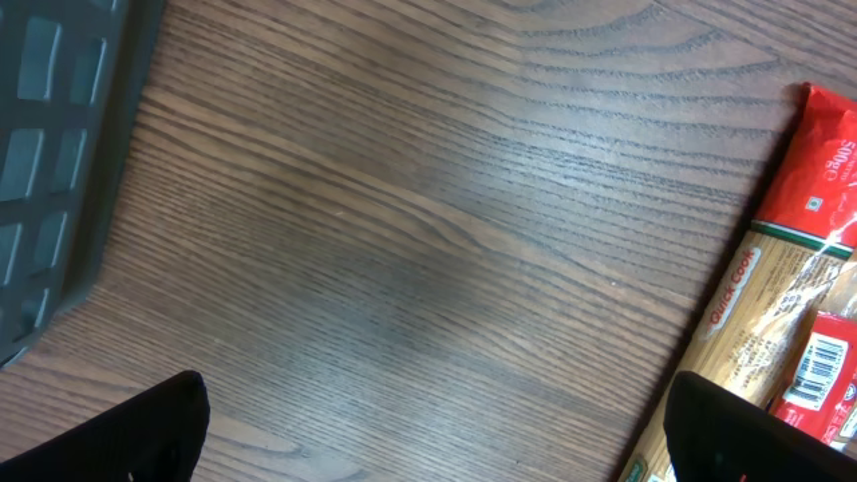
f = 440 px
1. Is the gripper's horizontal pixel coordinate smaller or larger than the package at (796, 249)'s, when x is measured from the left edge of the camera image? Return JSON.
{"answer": "smaller"}
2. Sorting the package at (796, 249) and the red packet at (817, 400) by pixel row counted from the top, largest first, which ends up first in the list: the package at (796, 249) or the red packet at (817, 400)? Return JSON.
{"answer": "the red packet"}
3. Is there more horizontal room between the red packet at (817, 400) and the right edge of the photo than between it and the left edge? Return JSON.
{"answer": "no"}
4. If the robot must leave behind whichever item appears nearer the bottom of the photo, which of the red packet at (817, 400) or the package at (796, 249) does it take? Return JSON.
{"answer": "the package"}
